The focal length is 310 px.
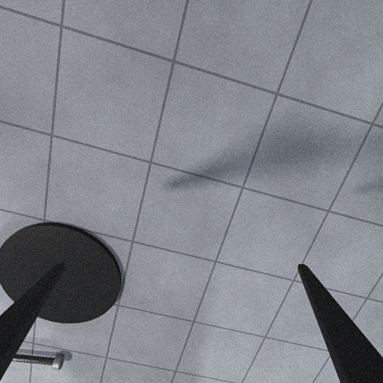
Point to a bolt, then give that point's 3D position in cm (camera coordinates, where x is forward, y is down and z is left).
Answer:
(42,359), at (25.5, 13.4, 11.9)

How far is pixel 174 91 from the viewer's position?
17.2 centimetres

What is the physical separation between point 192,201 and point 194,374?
0.533 ft

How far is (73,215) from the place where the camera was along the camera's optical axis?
0.680 feet

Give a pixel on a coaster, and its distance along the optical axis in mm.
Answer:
[81, 278], 223 mm

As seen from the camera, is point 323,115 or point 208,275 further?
point 208,275

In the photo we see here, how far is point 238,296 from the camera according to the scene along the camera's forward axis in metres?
0.228

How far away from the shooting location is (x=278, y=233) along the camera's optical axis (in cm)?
20.5

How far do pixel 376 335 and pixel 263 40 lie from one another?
0.768 feet

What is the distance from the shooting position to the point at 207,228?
0.677 feet

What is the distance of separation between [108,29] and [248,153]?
100 millimetres

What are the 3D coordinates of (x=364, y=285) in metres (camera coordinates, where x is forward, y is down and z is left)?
(0.218, 0.068, -0.125)

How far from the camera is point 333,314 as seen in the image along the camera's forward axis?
0.113 m

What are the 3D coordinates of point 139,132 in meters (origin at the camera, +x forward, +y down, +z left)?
(0.183, -0.034, 0.030)

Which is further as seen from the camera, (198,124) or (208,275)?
(208,275)

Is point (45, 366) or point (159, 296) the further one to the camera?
point (45, 366)

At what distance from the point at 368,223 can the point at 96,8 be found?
202 millimetres

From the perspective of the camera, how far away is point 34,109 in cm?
18.1

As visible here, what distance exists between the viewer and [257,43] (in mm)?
160
